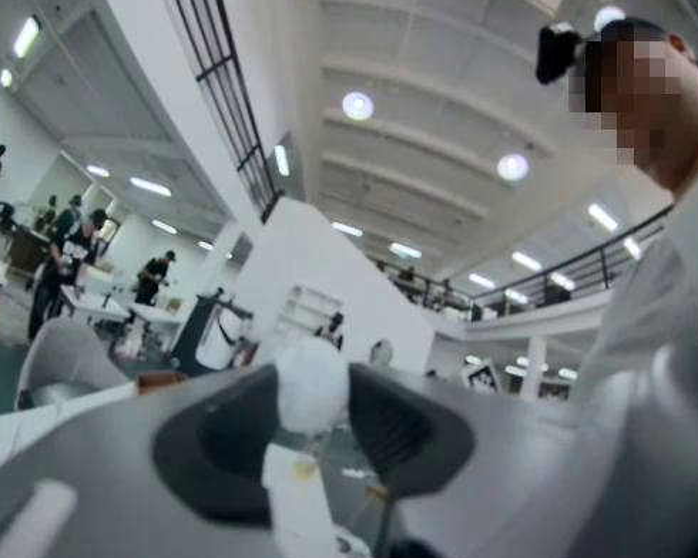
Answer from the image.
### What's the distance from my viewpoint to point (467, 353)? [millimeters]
6832 millimeters

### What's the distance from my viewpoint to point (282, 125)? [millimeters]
3592 millimeters

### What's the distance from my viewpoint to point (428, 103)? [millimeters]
3827 millimeters

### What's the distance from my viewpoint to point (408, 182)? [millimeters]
5840 millimeters

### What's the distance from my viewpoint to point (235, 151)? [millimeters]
2532 millimeters

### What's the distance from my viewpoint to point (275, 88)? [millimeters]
2758 millimeters

